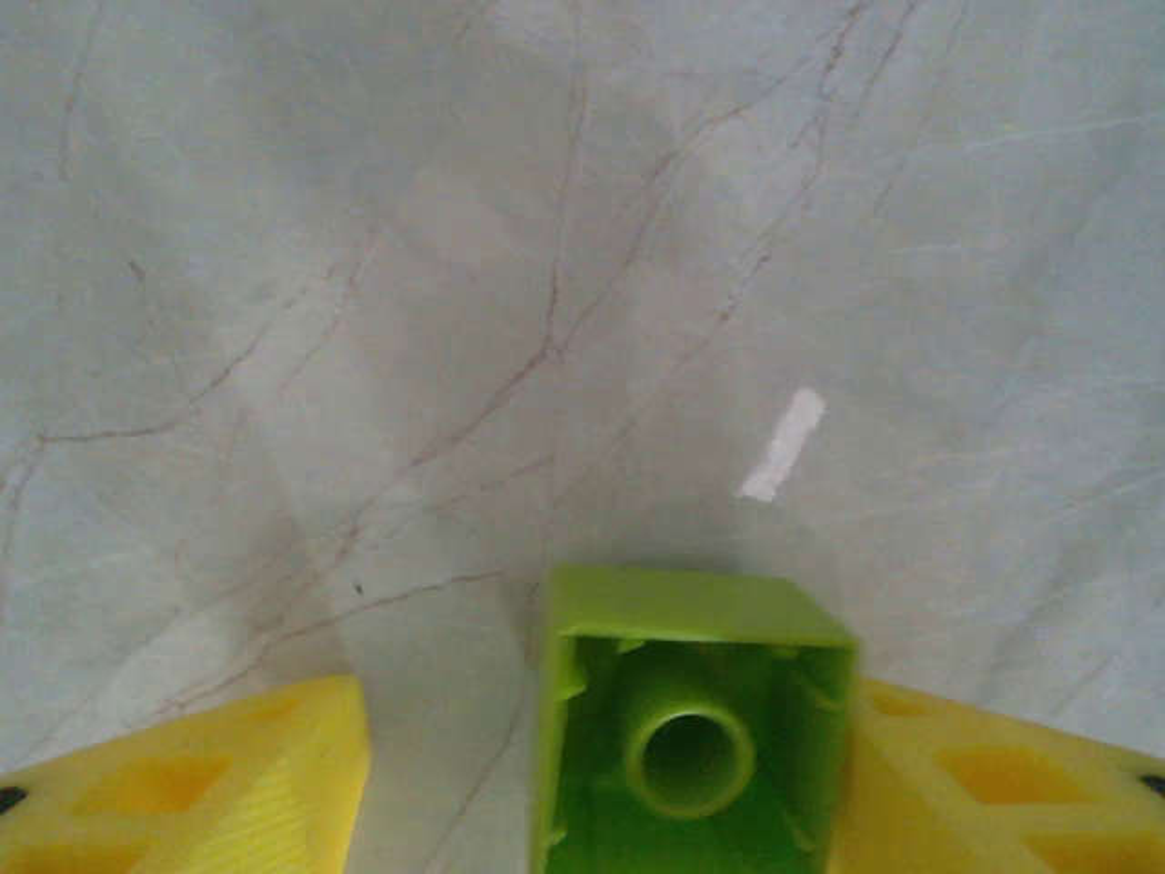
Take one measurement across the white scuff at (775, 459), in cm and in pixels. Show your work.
Physical span ≈ 1.6 cm
Edges: (752, 500), (816, 392)
Apparent span = √((816 − 752)² + (500 − 392)²) = 126 px
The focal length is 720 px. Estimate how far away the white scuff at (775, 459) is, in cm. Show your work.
Depth = focal length × physical span ÷ apparent span = 720 × 1.6 ÷ 126 = 9.1 cm
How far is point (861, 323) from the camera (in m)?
0.091
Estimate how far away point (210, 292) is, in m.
0.085
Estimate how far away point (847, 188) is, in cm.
8.9
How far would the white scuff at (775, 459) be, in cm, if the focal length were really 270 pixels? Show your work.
Depth = focal length × physical span ÷ apparent span = 270 × 1.6 ÷ 126 = 3.4 cm
